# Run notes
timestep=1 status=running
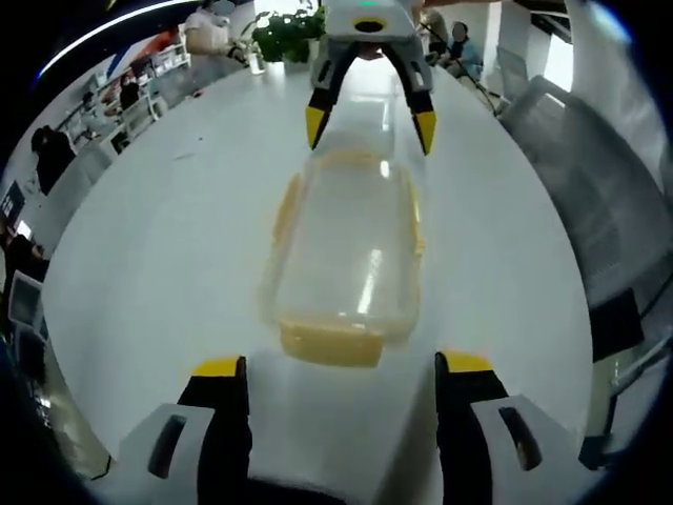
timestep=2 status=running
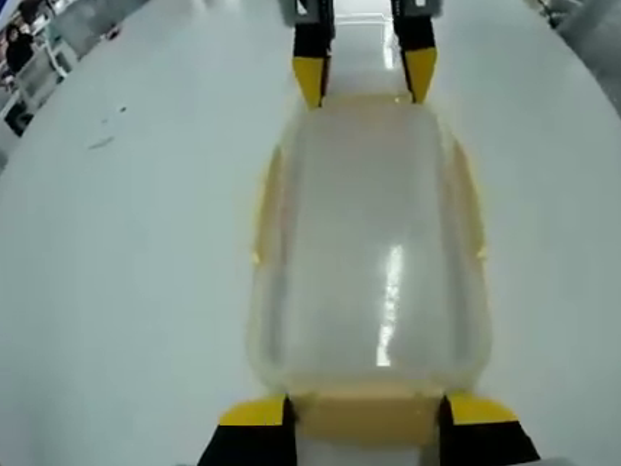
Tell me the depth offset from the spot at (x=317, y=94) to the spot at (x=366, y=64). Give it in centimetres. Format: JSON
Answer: {"result_cm": 6.8}
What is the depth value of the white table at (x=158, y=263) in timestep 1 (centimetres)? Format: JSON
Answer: {"result_cm": 17.3}
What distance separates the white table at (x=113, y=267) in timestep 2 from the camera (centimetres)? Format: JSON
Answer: {"result_cm": 20.7}
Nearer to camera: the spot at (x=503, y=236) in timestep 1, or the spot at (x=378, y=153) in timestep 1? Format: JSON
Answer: {"result": "spot at (x=503, y=236) in timestep 1"}
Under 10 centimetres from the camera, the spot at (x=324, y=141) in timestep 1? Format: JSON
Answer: {"result": false}
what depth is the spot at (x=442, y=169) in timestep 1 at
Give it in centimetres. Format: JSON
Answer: {"result_cm": 22.8}
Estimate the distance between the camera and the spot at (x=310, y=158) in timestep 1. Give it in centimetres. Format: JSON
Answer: {"result_cm": 24.3}
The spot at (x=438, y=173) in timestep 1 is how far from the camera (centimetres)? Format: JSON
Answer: {"result_cm": 22.2}
